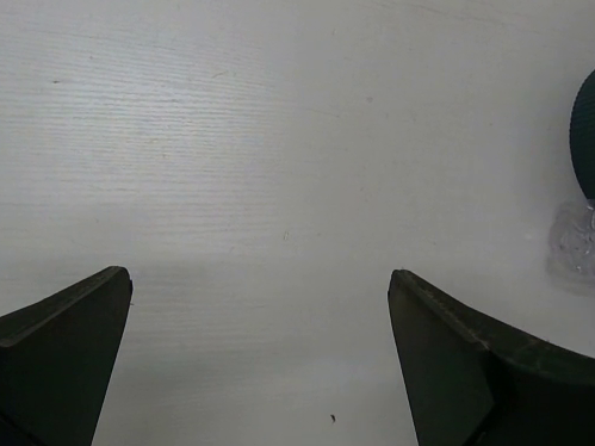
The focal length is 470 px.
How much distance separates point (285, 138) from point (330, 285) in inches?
4.25

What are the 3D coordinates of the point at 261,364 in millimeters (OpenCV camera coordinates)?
(-24, 95, 314)

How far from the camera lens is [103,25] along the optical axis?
28.0 centimetres

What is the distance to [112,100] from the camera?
28.1 cm

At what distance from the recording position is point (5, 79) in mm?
258

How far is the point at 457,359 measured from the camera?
9.4 centimetres

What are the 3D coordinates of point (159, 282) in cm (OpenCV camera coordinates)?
(-8.7, 3.7, 28.9)

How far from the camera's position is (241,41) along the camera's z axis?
0.314m

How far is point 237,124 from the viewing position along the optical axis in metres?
0.312

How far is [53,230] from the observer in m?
0.266

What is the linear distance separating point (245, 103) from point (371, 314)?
6.92 inches

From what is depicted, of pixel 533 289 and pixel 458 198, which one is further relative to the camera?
pixel 533 289

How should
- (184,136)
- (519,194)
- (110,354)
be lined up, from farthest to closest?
(519,194) > (184,136) > (110,354)

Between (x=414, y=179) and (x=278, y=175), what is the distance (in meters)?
0.111

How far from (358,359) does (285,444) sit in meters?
0.078

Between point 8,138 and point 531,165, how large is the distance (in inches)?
15.64

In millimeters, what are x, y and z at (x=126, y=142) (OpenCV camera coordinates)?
(-105, -50, 284)

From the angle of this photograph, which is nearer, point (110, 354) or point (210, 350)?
point (110, 354)

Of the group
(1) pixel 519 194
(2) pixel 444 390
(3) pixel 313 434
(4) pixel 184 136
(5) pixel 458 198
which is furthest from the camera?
(1) pixel 519 194

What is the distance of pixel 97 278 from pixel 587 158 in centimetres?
42.6

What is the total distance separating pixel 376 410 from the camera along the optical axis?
346mm

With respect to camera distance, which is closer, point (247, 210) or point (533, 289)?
point (247, 210)

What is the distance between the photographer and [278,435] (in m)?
0.316
